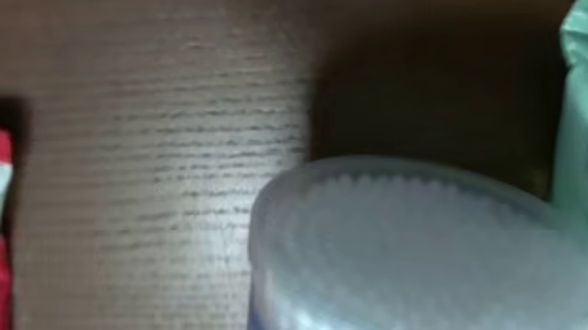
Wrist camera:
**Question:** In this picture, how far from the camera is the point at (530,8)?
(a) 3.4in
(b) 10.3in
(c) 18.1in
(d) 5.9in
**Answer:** (d)

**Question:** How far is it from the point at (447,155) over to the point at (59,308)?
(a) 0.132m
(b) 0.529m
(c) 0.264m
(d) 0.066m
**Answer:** (a)

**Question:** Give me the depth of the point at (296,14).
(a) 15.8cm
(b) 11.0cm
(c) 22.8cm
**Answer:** (a)

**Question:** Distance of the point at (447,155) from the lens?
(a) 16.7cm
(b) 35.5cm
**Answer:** (a)

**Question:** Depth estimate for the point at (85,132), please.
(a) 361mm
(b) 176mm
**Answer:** (b)

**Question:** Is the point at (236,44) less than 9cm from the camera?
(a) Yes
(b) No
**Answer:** (b)

